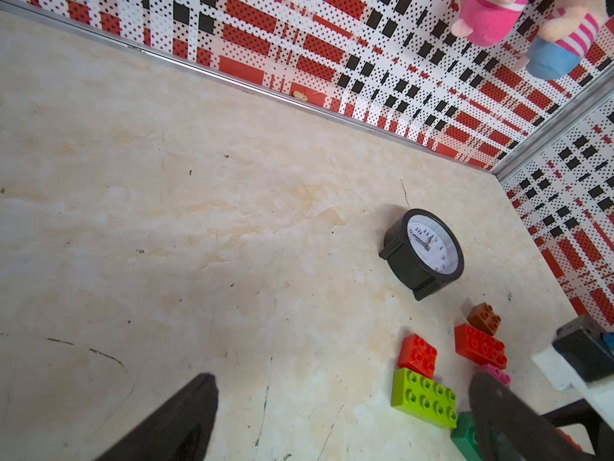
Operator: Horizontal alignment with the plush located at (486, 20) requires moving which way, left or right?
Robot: Right.
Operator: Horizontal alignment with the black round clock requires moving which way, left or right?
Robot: Right.
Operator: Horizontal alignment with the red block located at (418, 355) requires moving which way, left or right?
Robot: Right.
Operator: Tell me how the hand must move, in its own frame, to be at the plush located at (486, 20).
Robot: 7.2 inches right, 6.4 inches up and 13.9 inches forward.
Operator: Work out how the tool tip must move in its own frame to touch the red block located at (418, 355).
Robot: 3.1 inches right, 5.6 inches down and 5.2 inches forward.
